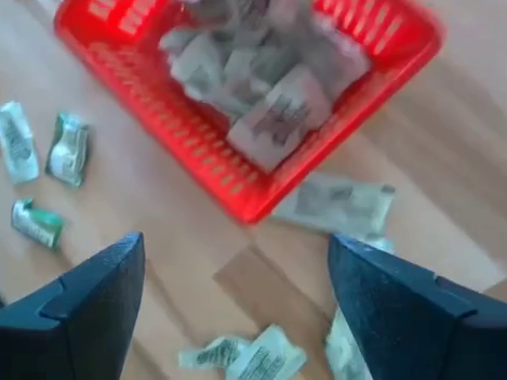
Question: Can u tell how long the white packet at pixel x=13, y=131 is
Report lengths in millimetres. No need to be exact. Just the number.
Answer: 63

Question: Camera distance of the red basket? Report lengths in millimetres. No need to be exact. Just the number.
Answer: 207

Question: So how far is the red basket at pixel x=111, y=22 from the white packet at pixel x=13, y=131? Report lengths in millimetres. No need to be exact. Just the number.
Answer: 134

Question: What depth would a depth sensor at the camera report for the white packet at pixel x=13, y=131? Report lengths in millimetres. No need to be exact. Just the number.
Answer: 281

